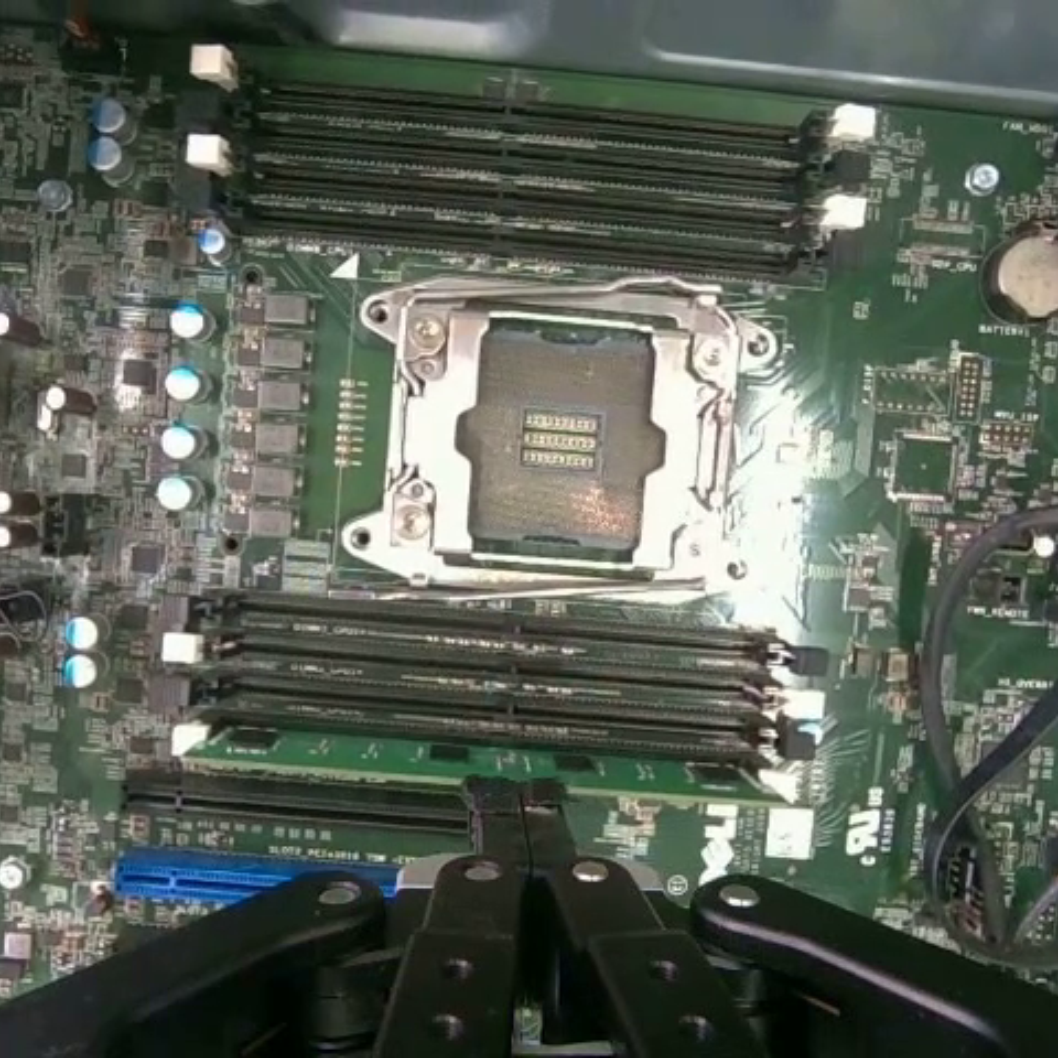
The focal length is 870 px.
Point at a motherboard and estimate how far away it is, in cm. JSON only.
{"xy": [472, 419], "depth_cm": 21.3}
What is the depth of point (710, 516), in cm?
21.4
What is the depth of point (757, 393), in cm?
21.7
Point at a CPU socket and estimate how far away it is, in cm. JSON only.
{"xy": [560, 413], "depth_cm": 21.4}
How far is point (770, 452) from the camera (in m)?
0.218
